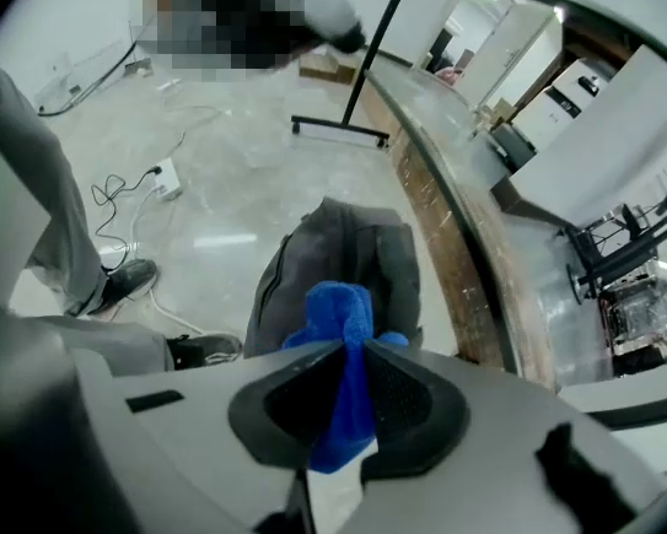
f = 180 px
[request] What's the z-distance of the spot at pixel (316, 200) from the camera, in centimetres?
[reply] 72.2 cm
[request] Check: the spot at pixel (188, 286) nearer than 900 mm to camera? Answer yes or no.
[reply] Yes
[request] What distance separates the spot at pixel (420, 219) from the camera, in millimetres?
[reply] 797 mm
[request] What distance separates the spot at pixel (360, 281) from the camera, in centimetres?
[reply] 21.1 cm
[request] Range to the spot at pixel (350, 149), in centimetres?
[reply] 91.8 cm
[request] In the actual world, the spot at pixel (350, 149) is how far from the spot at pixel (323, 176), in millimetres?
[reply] 316 mm
